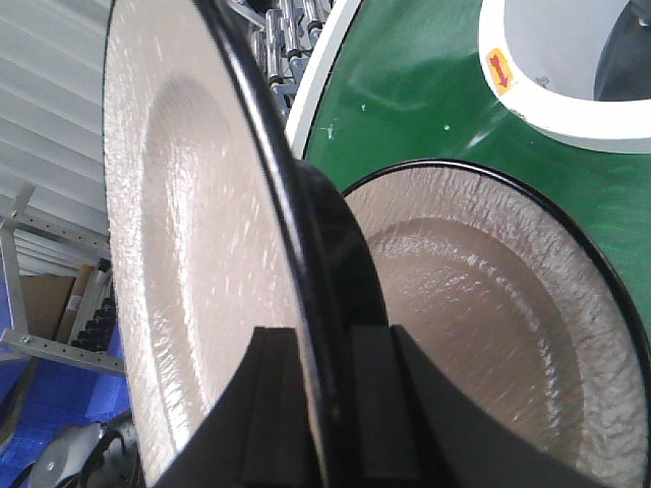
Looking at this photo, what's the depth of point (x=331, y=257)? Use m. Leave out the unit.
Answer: 0.115
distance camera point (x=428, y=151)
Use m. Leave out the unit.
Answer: 0.730
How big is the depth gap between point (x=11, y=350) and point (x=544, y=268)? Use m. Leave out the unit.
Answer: 0.969
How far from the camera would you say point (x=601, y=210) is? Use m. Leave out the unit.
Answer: 0.484
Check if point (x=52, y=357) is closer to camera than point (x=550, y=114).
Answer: no
